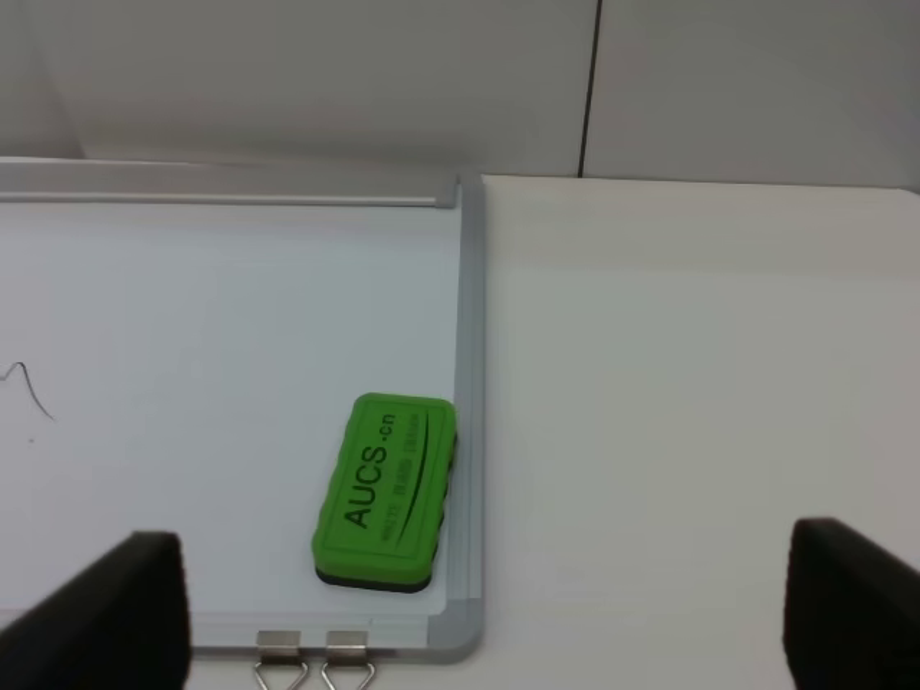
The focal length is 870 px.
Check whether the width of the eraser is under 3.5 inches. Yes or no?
Yes

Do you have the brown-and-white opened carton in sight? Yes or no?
No

